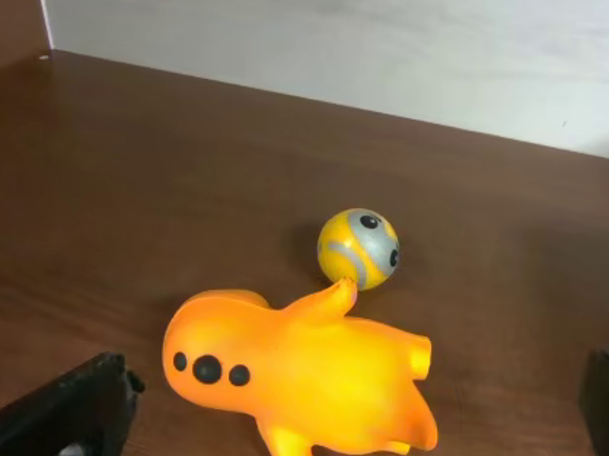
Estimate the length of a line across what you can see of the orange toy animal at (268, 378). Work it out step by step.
Physical span ≈ 12.2 cm
Opposite edges: (174, 387), (428, 364)
Apparent span = sqrt((428 - 174)^2 + (387 - 364)^2) = 255 px
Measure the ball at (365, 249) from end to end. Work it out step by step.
Physical span ≈ 5.4 cm
Opposite edges: (318, 249), (398, 249)
Apparent span = 398 - 318 = 80 px
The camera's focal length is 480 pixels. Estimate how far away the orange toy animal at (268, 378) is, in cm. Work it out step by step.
Distance from the camera = focal length * physical span / apparent span = 480 * 12.2 / 255 = 23.0 cm
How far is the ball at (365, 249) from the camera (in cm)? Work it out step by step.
Distance from the camera = focal length * physical span / apparent span = 480 * 5.4 / 80 = 32.4 cm
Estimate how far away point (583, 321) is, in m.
0.346
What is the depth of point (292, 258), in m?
0.362
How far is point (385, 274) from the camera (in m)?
0.319
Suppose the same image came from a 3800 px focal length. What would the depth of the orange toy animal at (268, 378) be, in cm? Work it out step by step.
Distance from the camera = focal length * physical span / apparent span = 3800 * 12.2 / 255 = 181.8 cm
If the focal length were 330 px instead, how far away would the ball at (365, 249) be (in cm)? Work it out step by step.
Distance from the camera = focal length * physical span / apparent span = 330 * 5.4 / 80 = 22.3 cm
